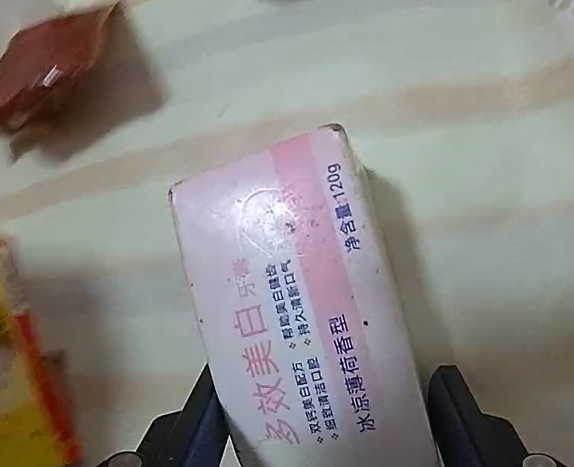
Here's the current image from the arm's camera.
Does pixel (71, 129) fall at a range of less than 320 mm from the camera?
Answer: Yes
Estimate the depth separation of pixel (304, 89) relative to pixel (394, 423). I need it in millimeters.
Answer: That's about 54 mm.
How far is pixel (176, 90) from where the picture was taken (millimeters)?
Answer: I'd estimate 160 mm.
Taking depth into account, what's the distance between pixel (208, 159) and pixel (394, 423) (millimeters)?
Answer: approx 102 mm
